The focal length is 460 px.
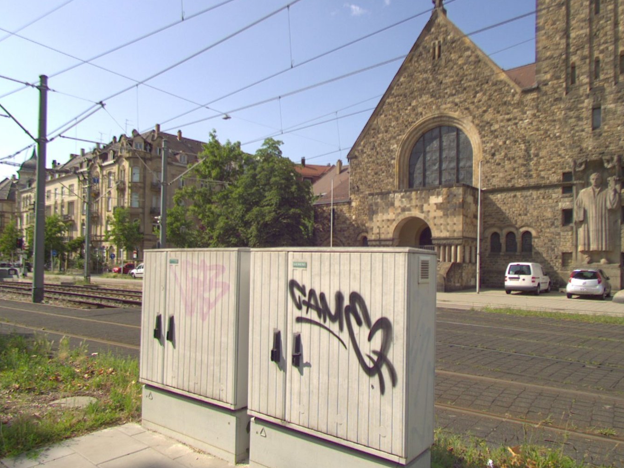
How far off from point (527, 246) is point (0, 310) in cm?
2994

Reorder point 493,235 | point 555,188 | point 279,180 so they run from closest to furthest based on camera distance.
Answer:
point 555,188, point 493,235, point 279,180

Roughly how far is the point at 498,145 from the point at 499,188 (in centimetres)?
290

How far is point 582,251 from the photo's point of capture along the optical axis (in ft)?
94.8

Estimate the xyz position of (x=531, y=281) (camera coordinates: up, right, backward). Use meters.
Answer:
(-2.57, 12.17, -25.92)

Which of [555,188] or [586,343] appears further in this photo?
[555,188]

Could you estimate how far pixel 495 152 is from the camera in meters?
33.0

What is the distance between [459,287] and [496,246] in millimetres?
5327

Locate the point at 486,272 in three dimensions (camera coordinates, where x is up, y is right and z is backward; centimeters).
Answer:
(-259, 1221, -3275)

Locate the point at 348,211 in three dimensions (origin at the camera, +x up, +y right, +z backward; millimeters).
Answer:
(1892, 3206, -40967)

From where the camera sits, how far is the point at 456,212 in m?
30.7

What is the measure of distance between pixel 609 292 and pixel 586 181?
7528mm

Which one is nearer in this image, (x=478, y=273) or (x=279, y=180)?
(x=478, y=273)

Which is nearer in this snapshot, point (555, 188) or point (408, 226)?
point (555, 188)

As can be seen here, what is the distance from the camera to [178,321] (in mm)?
10690

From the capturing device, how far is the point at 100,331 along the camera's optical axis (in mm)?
8988

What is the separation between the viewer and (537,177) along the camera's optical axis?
1221 inches

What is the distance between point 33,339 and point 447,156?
3297 centimetres

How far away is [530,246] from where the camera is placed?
31460mm

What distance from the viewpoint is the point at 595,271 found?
23.9 meters

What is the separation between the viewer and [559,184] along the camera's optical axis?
3006 centimetres

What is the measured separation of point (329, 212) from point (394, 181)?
7.03 meters

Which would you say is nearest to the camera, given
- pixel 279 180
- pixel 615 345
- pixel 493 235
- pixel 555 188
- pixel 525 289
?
pixel 615 345
